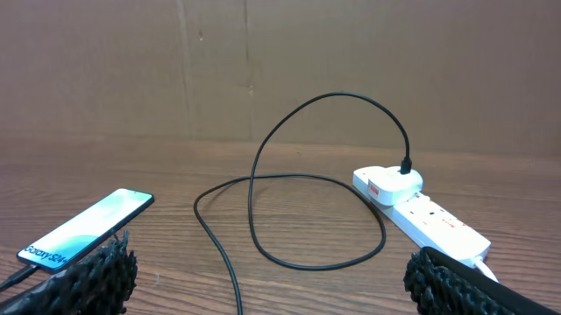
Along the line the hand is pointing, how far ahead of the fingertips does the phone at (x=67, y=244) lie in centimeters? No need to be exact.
Roughly 20 centimetres.
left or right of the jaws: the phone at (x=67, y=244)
My answer: left.
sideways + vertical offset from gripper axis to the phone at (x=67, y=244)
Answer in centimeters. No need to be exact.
Shift 26 centimetres to the left and 17 centimetres down.
